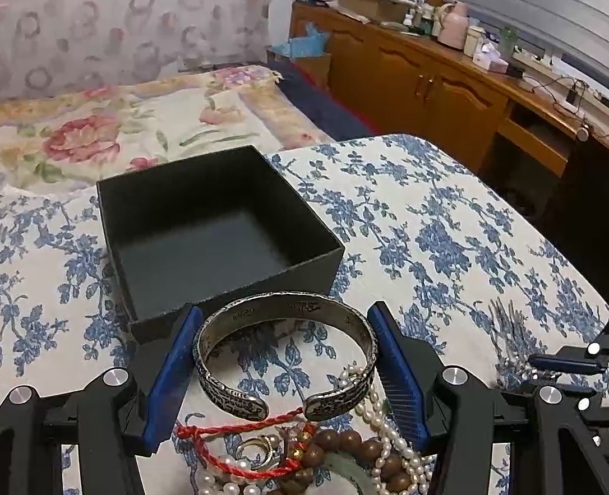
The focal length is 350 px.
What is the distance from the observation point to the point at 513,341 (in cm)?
23.9

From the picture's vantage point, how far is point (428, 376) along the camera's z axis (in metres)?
0.08

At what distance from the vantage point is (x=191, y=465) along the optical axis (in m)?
0.15

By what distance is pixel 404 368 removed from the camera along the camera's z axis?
8.7 centimetres

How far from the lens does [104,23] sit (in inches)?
52.09

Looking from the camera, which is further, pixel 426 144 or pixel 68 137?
pixel 68 137

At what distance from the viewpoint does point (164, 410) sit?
2.97 inches

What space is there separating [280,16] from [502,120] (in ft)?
5.15

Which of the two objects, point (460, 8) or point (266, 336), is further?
point (460, 8)

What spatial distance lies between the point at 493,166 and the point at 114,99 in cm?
153.3

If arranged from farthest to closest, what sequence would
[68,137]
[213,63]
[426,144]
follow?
[213,63] → [68,137] → [426,144]

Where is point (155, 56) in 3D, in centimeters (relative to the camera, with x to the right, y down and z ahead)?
(-86.1, -110.0, 163.7)

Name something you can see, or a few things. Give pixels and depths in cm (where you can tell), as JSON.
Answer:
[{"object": "silver cuff bracelet", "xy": [286, 354]}, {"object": "bed", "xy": [118, 126], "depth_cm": 89.6}, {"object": "wooden cabinet", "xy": [427, 77], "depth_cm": 131.1}, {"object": "empty black box", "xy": [219, 227], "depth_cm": 27.9}, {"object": "blue-flowered cloth", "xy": [427, 233], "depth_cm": 31.6}]

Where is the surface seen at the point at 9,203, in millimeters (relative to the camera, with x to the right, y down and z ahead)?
(-602, -78, 510)

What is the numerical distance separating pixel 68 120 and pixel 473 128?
1.52m

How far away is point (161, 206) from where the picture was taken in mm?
251

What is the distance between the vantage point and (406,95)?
1440 mm

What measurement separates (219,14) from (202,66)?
0.35 metres
